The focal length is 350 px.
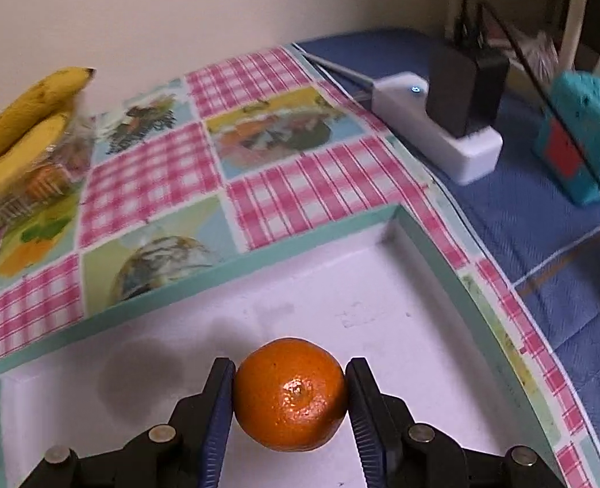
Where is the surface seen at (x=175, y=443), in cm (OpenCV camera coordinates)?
(-2.8, 4.4, 6.7)

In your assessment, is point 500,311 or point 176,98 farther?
point 176,98

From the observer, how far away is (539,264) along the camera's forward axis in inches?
7.46

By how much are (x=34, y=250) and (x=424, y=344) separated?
0.31 m

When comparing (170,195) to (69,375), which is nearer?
(69,375)

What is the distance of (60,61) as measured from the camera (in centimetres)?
31.4

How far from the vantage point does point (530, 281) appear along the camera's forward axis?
0.18m

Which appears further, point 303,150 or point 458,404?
point 303,150

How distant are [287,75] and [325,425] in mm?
355

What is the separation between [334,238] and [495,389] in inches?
4.69

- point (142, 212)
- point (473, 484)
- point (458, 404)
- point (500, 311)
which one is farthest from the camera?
point (142, 212)

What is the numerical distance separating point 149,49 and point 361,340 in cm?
40.5

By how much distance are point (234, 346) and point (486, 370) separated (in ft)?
0.44

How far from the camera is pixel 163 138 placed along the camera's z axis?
0.32 metres

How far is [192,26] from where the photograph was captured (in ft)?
1.18

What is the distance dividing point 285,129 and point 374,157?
81 mm

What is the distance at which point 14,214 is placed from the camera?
27.6cm

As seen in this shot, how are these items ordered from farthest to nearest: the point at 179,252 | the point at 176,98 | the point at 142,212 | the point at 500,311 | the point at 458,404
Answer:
the point at 176,98, the point at 142,212, the point at 179,252, the point at 500,311, the point at 458,404

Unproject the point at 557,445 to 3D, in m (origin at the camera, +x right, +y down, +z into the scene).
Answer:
(0.141, 0.103, 0.128)

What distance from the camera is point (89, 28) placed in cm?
30.5

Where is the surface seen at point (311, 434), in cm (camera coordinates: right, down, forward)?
(0.4, 5.9, 9.8)

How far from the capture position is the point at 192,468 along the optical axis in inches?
2.45

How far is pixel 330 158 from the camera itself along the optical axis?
0.25 metres
